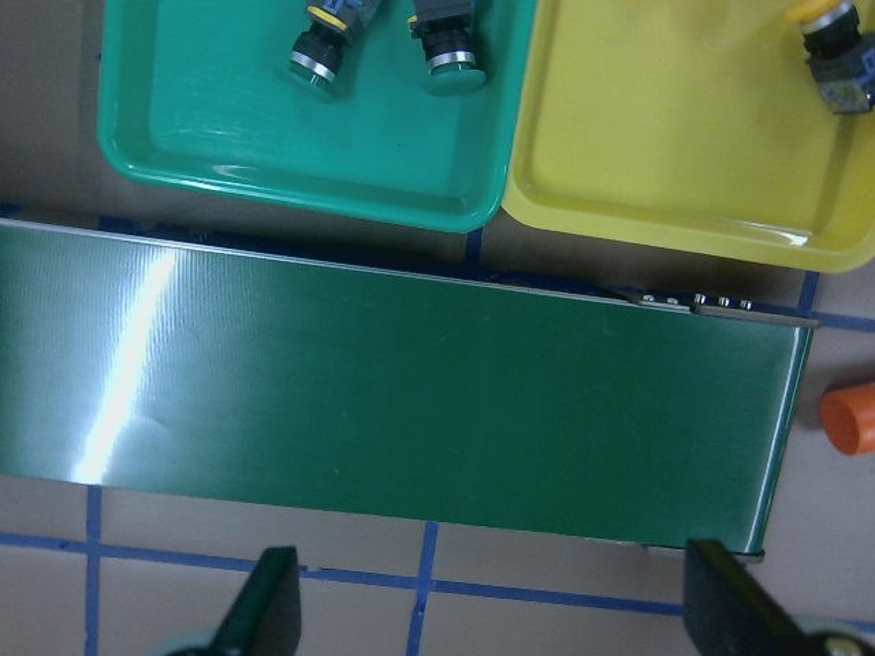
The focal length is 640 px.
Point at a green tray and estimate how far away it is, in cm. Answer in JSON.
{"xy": [205, 110], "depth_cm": 40.4}
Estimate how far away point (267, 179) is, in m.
0.402
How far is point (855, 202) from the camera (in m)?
0.414
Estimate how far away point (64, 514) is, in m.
0.463
